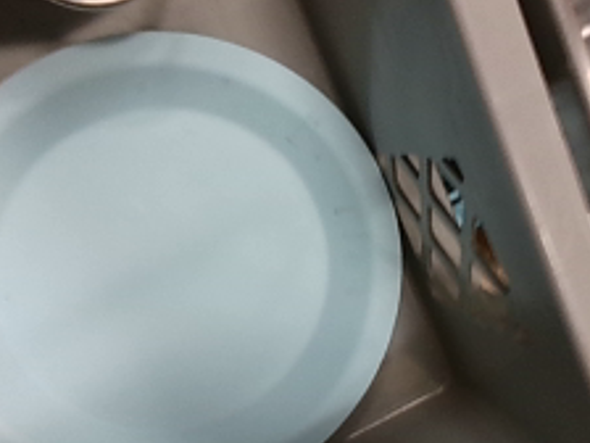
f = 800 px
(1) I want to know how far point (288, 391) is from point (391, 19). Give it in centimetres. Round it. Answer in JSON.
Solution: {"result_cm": 14}
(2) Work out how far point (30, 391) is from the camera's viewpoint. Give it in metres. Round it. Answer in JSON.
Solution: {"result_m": 0.28}
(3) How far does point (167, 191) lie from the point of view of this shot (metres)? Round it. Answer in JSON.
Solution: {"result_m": 0.29}
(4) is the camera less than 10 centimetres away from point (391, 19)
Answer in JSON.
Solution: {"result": false}
